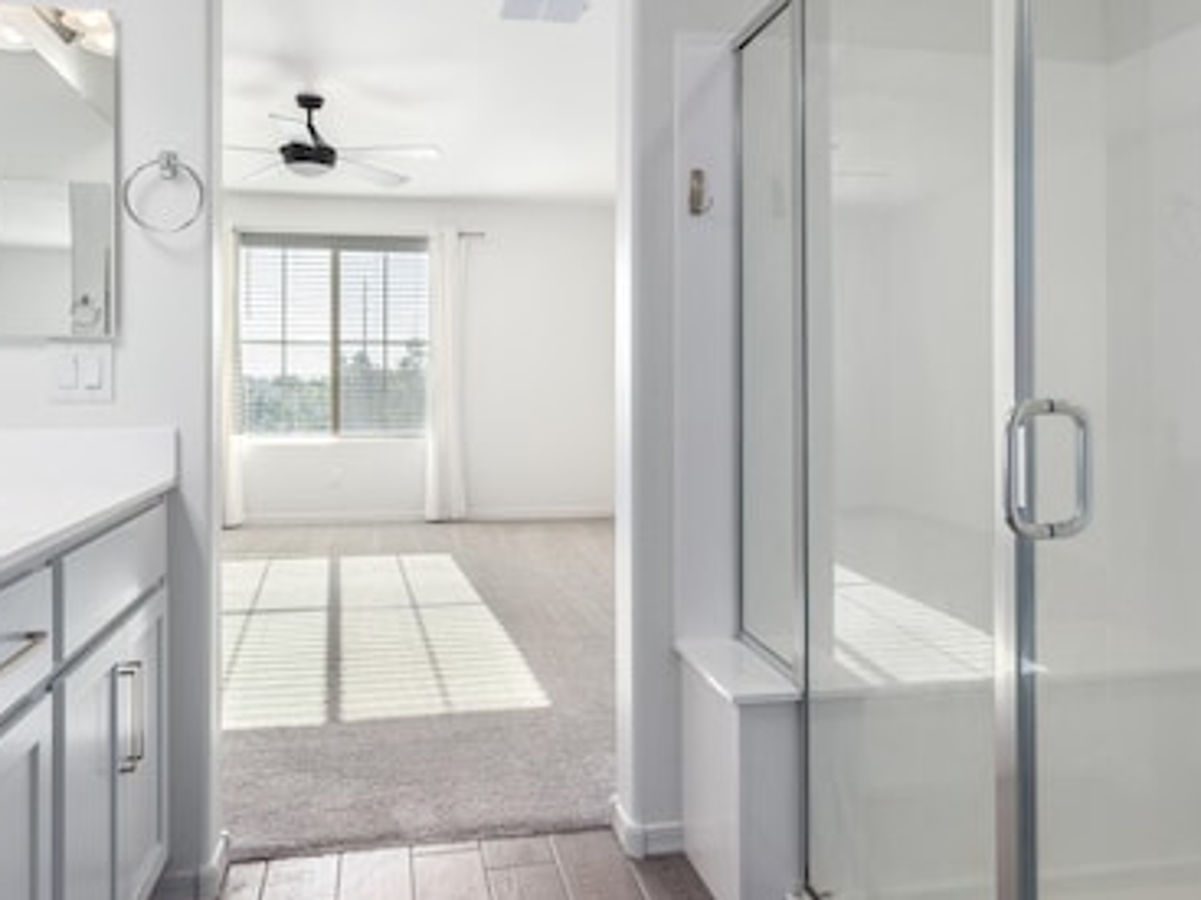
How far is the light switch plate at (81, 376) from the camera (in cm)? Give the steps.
Edges: (51, 372), (113, 372)
Actual size ~ 13.0 cm
Size in pixels = 113 - 51 = 62 px
Focal length ~ 1050 px
Distance from the camera = focal length * actual size / size in pixels = 1050 * 13.0 / 62 = 220.2 cm
